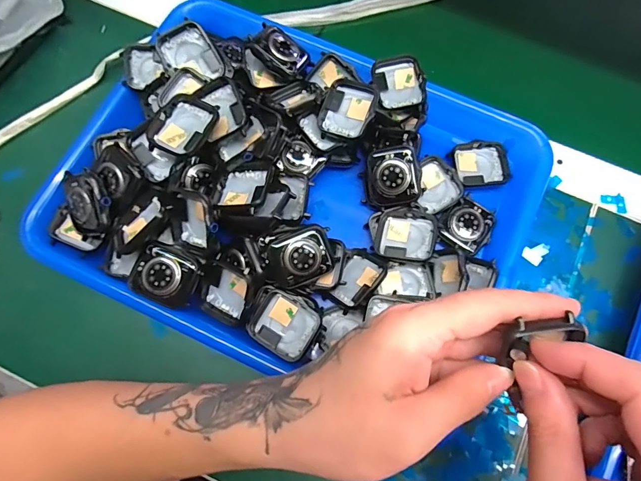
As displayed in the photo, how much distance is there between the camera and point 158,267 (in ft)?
0.845

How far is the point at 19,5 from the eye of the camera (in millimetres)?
325

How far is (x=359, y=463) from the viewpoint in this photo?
0.160m

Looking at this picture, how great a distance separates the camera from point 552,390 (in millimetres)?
161

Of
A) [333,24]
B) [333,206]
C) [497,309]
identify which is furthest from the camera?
[333,24]

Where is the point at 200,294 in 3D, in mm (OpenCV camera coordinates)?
(-81, 37, 269)

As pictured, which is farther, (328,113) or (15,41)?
(15,41)

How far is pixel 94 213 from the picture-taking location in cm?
27.3

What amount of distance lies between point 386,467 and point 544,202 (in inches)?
9.73

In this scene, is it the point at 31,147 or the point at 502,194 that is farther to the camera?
the point at 31,147

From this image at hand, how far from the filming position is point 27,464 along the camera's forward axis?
0.699ft

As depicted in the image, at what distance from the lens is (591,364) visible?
14.7cm

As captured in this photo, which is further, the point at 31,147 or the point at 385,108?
the point at 31,147

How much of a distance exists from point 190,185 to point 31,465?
18.0cm

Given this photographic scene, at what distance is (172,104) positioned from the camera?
0.271m

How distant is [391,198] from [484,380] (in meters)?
0.147

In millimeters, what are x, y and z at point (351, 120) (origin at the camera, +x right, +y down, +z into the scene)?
(24, -90, 288)

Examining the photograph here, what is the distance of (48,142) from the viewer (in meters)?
0.344

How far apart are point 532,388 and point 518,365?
11 millimetres

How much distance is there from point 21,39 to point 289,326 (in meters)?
0.333

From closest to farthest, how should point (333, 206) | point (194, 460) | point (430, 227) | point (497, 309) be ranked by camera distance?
point (497, 309) → point (194, 460) → point (430, 227) → point (333, 206)

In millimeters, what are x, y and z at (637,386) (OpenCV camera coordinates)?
(115, 53, 134)

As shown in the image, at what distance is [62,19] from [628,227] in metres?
0.509
